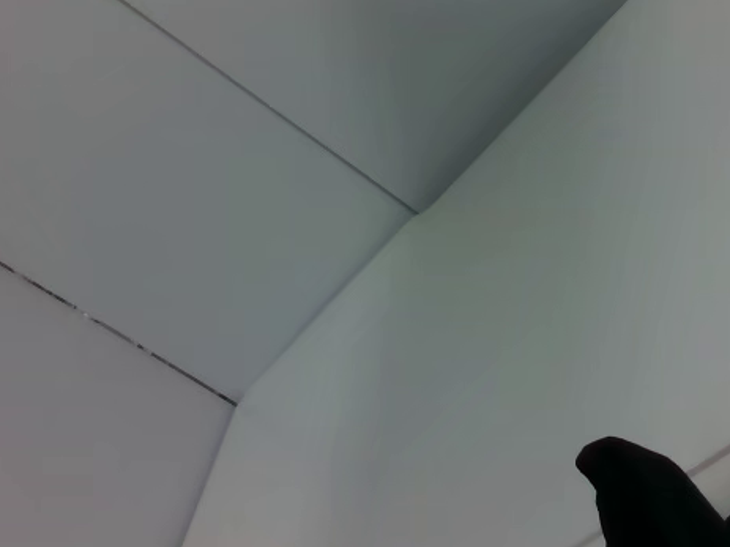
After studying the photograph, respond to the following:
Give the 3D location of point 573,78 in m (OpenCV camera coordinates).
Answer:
(0.198, -0.186, 0.896)

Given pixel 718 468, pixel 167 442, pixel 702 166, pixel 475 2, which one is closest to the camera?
pixel 718 468

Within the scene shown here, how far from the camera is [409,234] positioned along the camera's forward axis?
1.062m

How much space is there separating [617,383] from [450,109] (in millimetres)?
541

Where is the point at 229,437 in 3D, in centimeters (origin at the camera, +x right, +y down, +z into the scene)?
(-16.9, 20.4, 121.4)

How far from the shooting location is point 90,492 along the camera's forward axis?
3.562ft

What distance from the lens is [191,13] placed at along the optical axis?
38.17 inches

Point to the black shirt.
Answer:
[670,532]

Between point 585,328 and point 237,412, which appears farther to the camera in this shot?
point 237,412

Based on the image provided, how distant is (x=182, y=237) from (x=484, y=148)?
0.370 meters

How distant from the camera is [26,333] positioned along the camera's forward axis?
1.146 meters

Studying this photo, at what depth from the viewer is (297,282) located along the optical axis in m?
1.156

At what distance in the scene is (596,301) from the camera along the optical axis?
0.597 m

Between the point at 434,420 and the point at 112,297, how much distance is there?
1.975 feet

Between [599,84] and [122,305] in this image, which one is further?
[122,305]

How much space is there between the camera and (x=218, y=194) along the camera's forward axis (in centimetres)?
109.1

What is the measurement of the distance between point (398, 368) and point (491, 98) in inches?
12.91

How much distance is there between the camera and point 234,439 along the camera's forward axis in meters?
1.185
